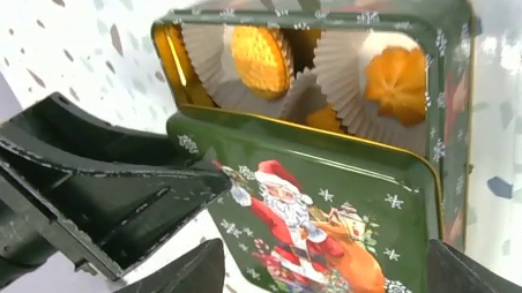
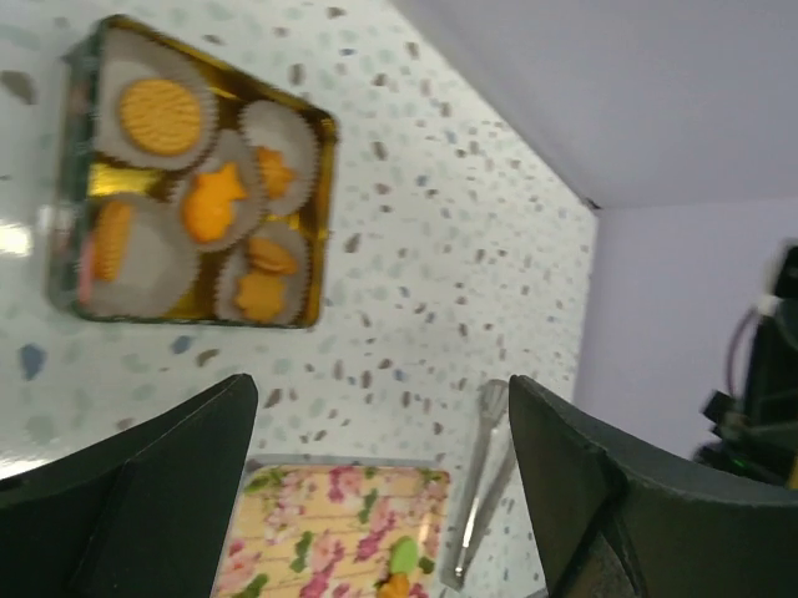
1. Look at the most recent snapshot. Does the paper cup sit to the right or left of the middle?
left
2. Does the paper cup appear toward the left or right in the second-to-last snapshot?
right
